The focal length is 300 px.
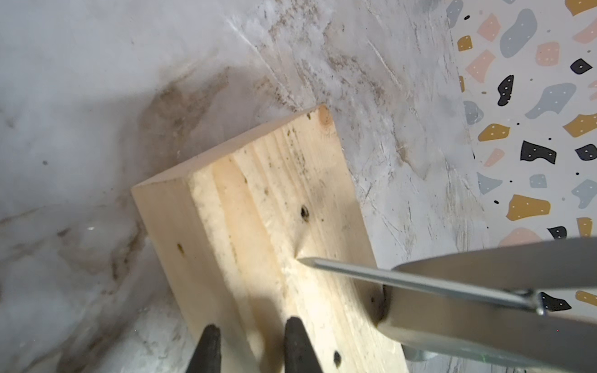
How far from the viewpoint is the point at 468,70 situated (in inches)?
21.62

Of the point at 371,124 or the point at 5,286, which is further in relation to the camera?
the point at 371,124

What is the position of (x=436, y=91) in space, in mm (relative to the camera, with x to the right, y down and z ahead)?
(157, -107, 396)

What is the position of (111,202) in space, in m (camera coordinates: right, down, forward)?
(-0.062, 0.005, 0.092)

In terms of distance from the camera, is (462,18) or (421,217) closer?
(421,217)

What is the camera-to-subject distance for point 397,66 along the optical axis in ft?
1.002

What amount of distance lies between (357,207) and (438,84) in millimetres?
330

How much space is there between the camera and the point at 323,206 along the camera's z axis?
0.120m

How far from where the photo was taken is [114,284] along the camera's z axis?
9.2 cm

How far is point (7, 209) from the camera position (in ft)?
0.231

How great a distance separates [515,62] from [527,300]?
0.542m

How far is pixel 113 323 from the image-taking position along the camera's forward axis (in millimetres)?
91

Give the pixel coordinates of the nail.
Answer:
[352, 270]

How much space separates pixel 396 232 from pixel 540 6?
439mm

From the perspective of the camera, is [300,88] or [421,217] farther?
[421,217]

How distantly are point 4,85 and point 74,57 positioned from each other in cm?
2.2

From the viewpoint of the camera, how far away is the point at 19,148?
0.073 metres

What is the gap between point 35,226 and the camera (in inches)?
2.97
